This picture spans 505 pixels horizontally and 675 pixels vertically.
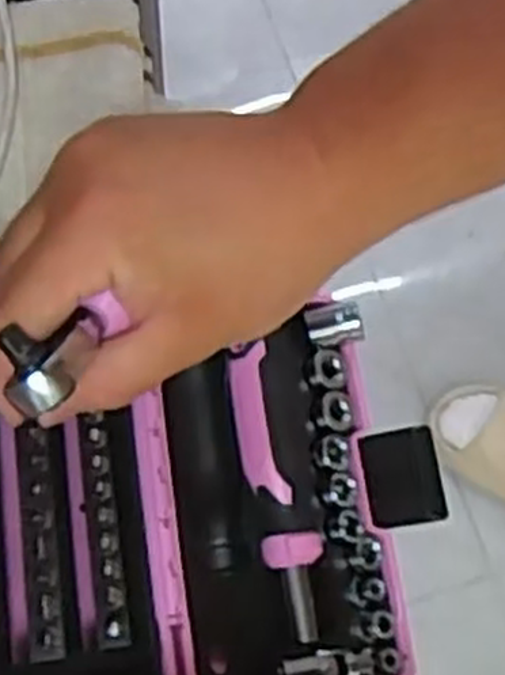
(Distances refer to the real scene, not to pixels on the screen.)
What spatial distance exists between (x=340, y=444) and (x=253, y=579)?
0.061 meters

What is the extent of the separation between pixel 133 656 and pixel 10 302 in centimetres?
12.9

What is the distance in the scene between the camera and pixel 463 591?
1132mm

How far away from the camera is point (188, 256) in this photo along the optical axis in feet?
0.891

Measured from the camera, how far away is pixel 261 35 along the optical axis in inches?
52.65

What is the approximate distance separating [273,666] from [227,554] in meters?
0.041

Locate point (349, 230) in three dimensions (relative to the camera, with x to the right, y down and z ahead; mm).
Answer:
(28, -31, 289)

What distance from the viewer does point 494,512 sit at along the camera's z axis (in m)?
1.145

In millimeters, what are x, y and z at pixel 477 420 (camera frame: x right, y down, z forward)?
(243, 86, 1135)

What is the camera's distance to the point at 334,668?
369 mm

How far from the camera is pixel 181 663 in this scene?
1.122 feet

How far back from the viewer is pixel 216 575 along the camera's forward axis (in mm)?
373

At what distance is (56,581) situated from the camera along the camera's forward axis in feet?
0.996

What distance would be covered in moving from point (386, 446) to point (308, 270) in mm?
142

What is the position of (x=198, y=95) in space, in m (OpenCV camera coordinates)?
(-0.072, -0.326, 1.321)

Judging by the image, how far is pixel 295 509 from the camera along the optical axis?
376 millimetres

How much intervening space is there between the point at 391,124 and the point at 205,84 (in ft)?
3.557

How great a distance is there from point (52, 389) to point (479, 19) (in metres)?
0.154
